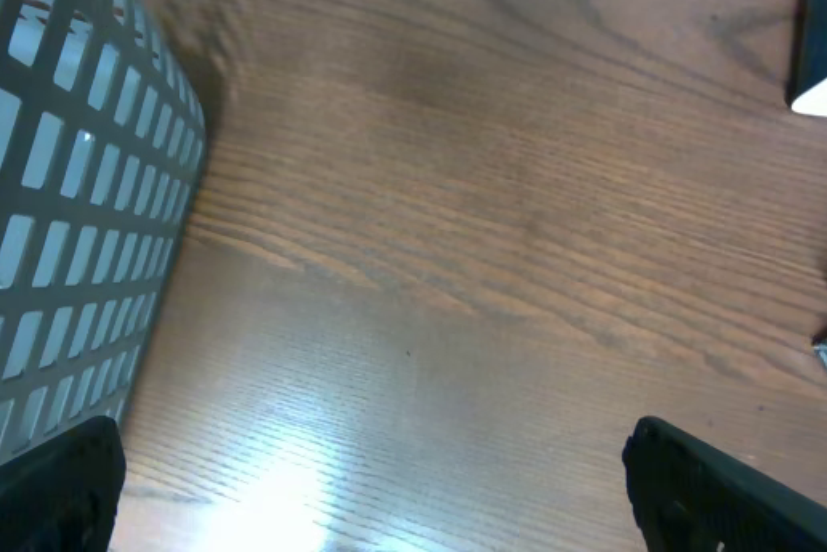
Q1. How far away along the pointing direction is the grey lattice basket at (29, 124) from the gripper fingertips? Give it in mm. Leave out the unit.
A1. 103

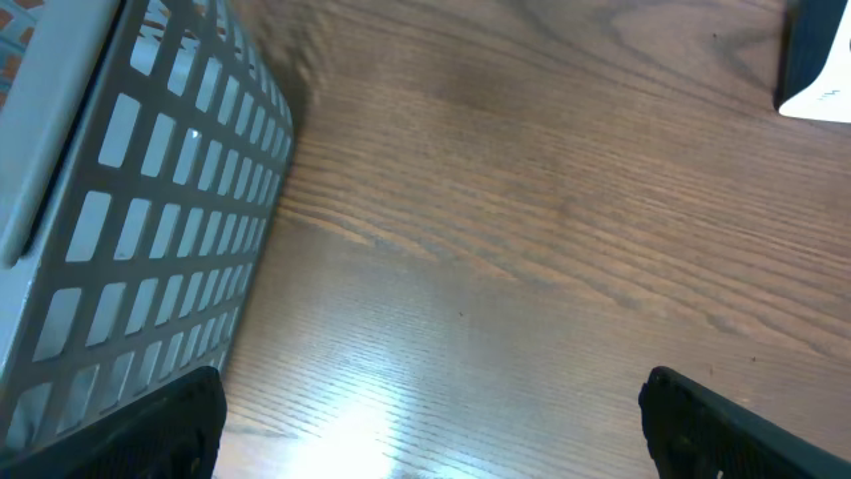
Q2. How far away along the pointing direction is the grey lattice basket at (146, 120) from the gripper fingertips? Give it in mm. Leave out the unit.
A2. 102

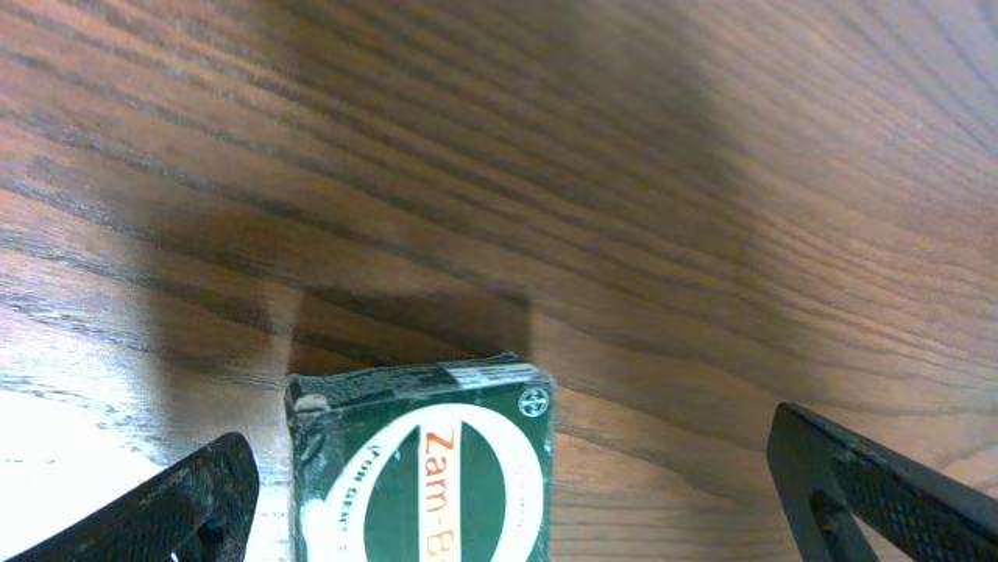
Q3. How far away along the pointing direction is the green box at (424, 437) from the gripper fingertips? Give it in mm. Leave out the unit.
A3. 11

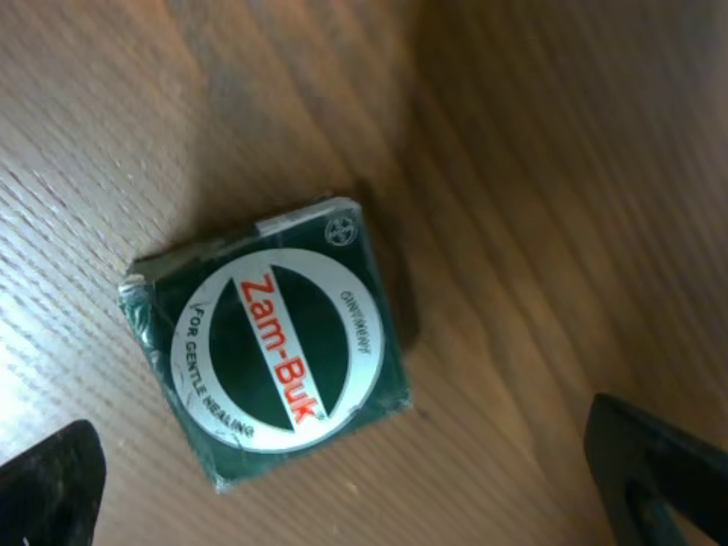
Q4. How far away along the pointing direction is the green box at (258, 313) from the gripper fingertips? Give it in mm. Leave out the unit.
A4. 33

